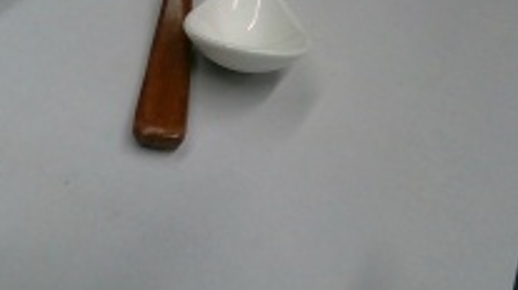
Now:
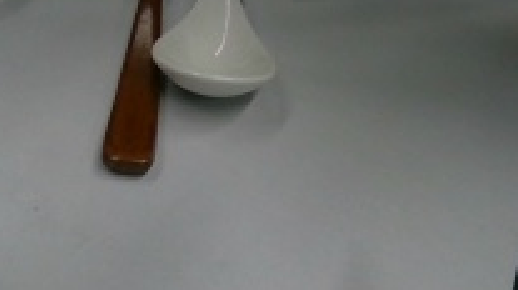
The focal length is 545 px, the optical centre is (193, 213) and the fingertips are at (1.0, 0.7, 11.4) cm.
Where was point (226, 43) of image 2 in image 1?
[259, 17]
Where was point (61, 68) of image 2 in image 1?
[90, 42]
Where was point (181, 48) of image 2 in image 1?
[213, 21]
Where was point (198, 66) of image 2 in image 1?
[231, 39]
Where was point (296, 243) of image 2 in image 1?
[328, 223]
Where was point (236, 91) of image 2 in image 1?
[270, 66]
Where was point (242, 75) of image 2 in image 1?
[276, 49]
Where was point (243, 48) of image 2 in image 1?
[277, 23]
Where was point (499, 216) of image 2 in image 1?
out of view
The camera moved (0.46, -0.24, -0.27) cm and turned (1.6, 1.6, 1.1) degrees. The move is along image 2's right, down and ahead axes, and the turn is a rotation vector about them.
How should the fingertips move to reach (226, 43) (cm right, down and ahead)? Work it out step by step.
Same point in image 1: (259, 17)
Lens distortion: small
Without the rotation = (259, 17) rotated by (-1.6, -1.6, -1.1) degrees = (239, 33)
Parallax in x = 239 - 226 = 13 px
Pixels from centre = 239 - 193 = 46 px
Depth = (focal length × move right - pixels from centre × move ahead) / parallax = (545 × 0.46 - 46 × (-0.27)) / 13 = (250.7 - (-12.42)) / 13 = 263.12 / 13 = 20.2 cm
Right of the camera = (x - centre x) × depth / focal length = (226 - 193) × 20.2 / 545 = 1.2 cm
Down from the camera = (y - centre y) × depth / focal length = (43 - 213) × 20.2 / 545 = -6.3 cm
From the fingertips = (right, down, depth) - fingertips = (1.2, -6.3, 20.2) - (1.0, 0.7, 11.4) = (0.2, -7.0, 8.8) cm
Would closing now pinch that exact spot? no
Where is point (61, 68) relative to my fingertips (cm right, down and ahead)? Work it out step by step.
Same point in image 1: (90, 42)
Lens distortion: small
Without the rotation = (90, 42) rotated by (-1.6, -1.6, -1.1) degrees = (72, 60)
Parallax in x = 72 - 61 = 11 px
Pixels from centre = 72 - 193 = -121 px
Depth = (focal length × move right - pixels from centre × move ahead) / parallax = (545 × 0.46 - (-121) × (-0.27)) / 11 = (250.7 - 32.67) / 11 = 218.03 / 11 = 19.8 cm
Right of the camera = (x - centre x) × depth / focal length = (61 - 193) × 19.8 / 545 = -4.8 cm
Down from the camera = (y - centre y) × depth / focal length = (68 - 213) × 19.8 / 545 = -5.3 cm
From the fingertips = (right, down, depth) - fingertips = (-4.8, -5.3, 19.8) - (1.0, 0.7, 11.4) = (-5.8, -6.0, 8.4) cm
Would closing now pinch that exact spot? no
